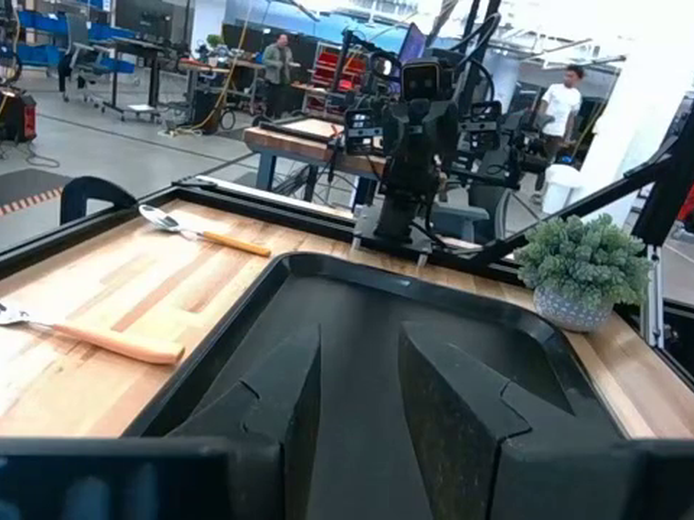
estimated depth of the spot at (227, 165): 409 cm.
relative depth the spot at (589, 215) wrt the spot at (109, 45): -377 cm.
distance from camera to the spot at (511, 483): 6 cm.
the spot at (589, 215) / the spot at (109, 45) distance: 509 cm.
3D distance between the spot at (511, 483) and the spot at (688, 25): 465 cm.
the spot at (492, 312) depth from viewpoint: 61 cm.
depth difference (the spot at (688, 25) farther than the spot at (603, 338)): 294 cm.
